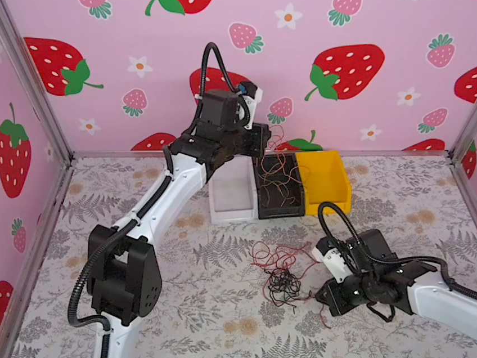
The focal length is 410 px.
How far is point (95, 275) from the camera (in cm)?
57.6
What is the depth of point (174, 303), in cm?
93.9
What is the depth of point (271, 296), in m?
0.943
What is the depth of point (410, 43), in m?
1.007
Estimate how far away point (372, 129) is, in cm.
121.6
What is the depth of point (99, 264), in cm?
56.5
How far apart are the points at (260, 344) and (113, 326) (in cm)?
38.5
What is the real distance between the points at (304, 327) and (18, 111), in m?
0.852
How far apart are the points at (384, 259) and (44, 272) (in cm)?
77.6
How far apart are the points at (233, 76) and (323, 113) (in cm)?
28.2
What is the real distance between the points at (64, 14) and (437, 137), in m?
1.062
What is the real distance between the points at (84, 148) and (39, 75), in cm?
26.3
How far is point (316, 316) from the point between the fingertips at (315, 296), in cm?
6.2
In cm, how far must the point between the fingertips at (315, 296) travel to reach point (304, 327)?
7.7
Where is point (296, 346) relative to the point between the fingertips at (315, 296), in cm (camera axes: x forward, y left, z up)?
-1.0, 4.4, -10.5
